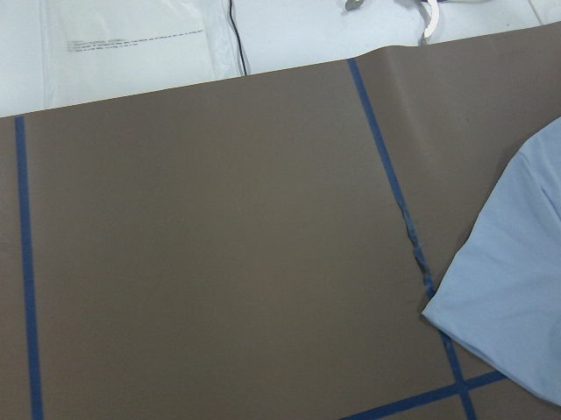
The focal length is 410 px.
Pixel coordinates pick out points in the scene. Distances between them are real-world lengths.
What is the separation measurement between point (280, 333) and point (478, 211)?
0.878 feet

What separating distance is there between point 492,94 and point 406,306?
30.3 centimetres

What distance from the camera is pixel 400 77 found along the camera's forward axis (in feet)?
1.703

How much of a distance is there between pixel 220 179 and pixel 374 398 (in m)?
0.279

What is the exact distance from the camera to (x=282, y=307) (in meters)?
0.422

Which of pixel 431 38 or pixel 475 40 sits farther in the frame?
pixel 431 38

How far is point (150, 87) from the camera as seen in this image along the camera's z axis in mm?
603

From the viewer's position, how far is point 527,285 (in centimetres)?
45.0

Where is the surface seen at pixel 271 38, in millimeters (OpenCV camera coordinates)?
(-15, -276, 648)

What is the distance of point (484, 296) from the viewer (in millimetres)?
442

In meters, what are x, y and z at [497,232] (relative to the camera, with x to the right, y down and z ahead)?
(0.248, 0.023, 0.466)

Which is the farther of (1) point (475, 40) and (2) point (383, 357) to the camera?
(1) point (475, 40)

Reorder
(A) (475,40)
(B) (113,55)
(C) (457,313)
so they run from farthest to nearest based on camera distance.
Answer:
(B) (113,55)
(A) (475,40)
(C) (457,313)

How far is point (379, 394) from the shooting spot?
40.4 centimetres

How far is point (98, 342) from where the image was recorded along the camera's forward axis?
0.397 metres

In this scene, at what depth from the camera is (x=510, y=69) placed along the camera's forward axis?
1.765 ft

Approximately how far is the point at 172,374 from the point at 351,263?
21.3cm

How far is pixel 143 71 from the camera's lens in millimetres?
611

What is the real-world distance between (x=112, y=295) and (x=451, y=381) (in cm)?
35.5

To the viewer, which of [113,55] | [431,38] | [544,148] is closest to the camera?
[544,148]

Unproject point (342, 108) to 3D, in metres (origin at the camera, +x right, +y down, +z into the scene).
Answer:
(0.075, -0.127, 0.499)

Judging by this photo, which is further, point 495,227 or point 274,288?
point 495,227

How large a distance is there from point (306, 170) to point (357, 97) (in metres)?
0.119
